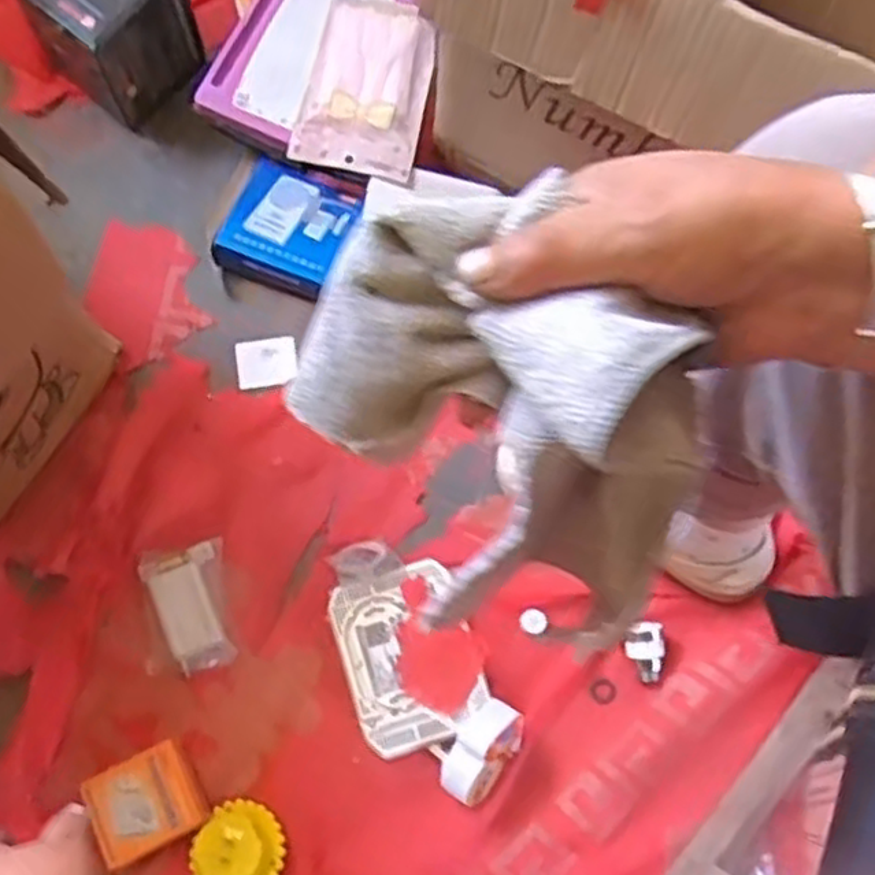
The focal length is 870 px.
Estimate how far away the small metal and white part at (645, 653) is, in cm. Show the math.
Endpoints: (646, 621), (646, 685)
Actual size ≈ 5.2 cm
Apparent size = 685 - 621 = 64 px
Depth = focal length * actual size / apparent size = 870 * 5.2 / 64 = 70.7 cm
